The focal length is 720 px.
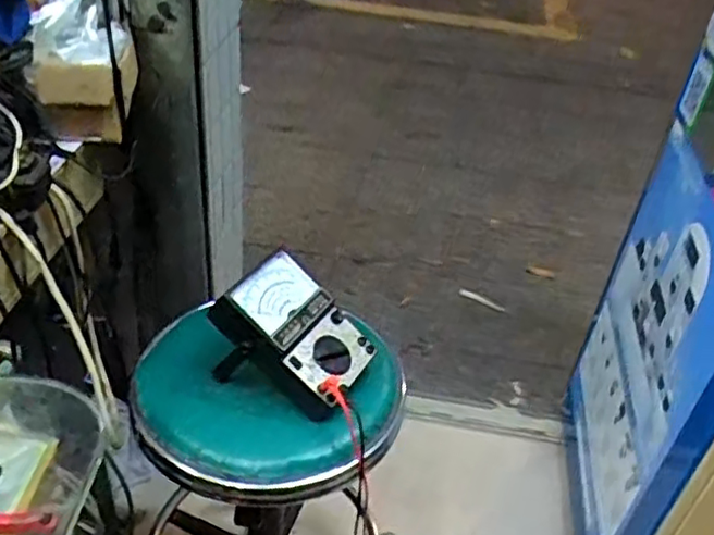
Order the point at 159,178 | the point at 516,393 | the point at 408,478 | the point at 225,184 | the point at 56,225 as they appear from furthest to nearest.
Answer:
the point at 516,393, the point at 408,478, the point at 225,184, the point at 159,178, the point at 56,225

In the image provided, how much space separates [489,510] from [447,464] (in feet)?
0.357

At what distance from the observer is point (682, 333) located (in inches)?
35.20

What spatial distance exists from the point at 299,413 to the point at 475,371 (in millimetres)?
959

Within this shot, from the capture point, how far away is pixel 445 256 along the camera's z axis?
1969mm

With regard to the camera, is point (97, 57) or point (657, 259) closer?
point (97, 57)

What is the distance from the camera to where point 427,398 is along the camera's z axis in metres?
1.494

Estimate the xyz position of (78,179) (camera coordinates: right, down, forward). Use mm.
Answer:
(-303, -95, 784)

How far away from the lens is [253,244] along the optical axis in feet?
6.413

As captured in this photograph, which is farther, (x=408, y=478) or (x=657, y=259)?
(x=408, y=478)

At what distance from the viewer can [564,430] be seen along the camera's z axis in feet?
4.760

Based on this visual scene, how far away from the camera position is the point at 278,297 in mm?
777

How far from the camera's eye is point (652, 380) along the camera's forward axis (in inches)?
38.24

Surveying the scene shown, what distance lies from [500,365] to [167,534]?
2.989 ft

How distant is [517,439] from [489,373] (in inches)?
10.78

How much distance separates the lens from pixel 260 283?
30.70 inches

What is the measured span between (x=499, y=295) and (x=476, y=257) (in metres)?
0.148

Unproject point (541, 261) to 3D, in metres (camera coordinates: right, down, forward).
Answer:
(0.503, -0.016, 1.963)

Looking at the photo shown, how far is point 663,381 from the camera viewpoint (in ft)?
3.053

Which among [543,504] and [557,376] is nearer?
[543,504]

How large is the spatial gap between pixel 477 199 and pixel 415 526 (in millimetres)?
1449

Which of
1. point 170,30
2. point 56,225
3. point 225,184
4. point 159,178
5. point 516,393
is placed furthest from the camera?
point 516,393

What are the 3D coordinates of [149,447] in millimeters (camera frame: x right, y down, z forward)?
(-218, 189, 757)
